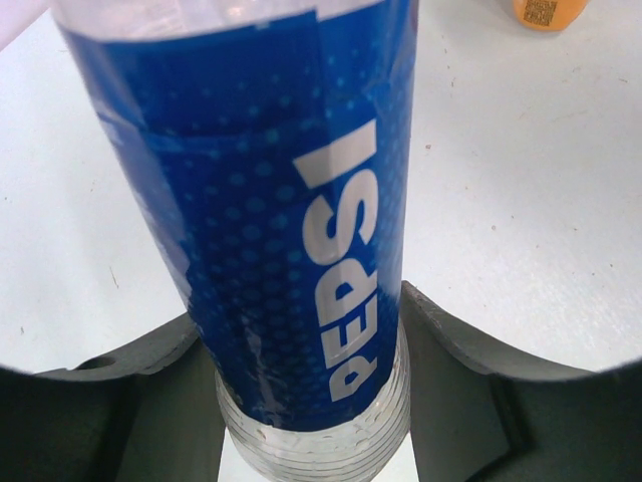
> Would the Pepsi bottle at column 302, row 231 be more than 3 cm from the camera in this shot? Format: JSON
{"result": true}
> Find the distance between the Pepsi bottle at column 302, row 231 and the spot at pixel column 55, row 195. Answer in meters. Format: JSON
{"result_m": 0.528}
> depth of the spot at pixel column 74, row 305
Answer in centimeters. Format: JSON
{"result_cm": 43.4}
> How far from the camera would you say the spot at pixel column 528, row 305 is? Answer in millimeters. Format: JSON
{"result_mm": 292}
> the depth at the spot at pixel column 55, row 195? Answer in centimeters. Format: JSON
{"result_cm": 47.2}
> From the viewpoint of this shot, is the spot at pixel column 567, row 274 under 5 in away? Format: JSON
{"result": false}
